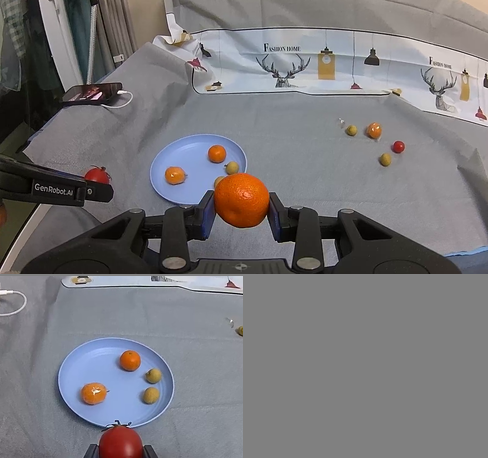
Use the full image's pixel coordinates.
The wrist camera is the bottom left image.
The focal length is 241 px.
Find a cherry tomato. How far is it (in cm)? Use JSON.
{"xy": [121, 451], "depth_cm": 13.4}
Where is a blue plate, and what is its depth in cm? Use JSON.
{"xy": [77, 360], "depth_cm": 43.4}
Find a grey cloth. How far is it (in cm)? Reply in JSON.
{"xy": [210, 386], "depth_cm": 45.0}
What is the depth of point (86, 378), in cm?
41.9
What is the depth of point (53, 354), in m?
0.45
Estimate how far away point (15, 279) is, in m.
0.38
